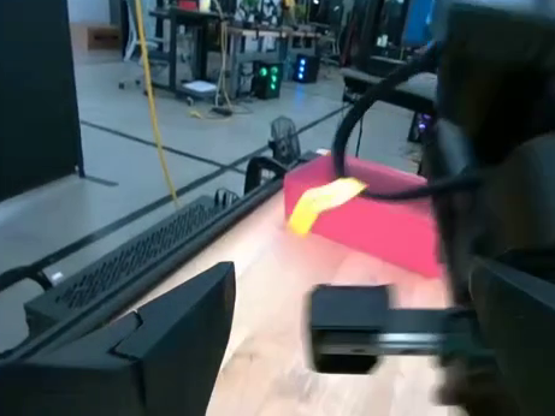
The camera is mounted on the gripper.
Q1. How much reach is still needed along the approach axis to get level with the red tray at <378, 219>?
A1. 37.6 cm

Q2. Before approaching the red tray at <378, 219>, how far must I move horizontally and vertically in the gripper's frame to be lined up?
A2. Right by 7.1 cm, down by 13.8 cm

